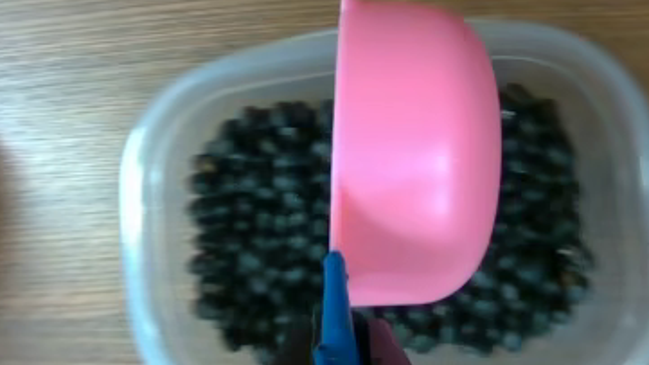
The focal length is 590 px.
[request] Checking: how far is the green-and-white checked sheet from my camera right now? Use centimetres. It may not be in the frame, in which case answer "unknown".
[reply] unknown
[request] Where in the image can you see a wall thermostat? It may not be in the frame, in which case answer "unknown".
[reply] unknown
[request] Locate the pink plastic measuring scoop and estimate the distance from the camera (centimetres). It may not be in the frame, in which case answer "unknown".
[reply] <416, 153>, 12.1cm
